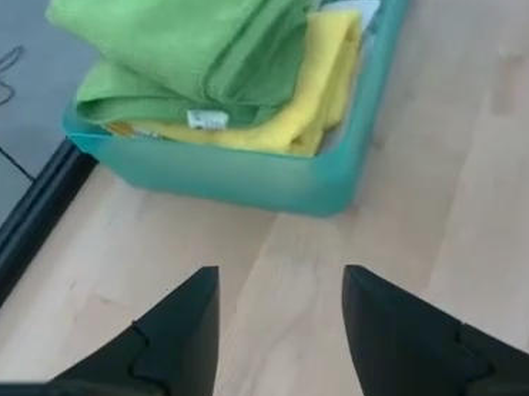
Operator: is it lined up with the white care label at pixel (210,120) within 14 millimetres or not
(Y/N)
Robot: N
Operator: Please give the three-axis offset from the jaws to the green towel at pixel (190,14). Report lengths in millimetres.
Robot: left: 40; up: 70; forward: 194
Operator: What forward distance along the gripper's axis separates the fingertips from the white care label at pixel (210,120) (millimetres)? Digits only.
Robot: 145
